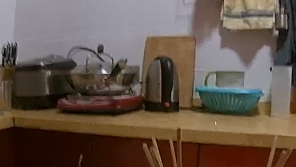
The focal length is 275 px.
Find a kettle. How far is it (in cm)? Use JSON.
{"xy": [161, 83], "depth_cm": 110.1}
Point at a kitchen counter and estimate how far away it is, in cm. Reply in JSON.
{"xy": [169, 126], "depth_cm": 83.6}
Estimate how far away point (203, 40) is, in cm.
130.1
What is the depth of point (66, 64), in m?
1.23
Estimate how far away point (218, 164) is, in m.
0.80
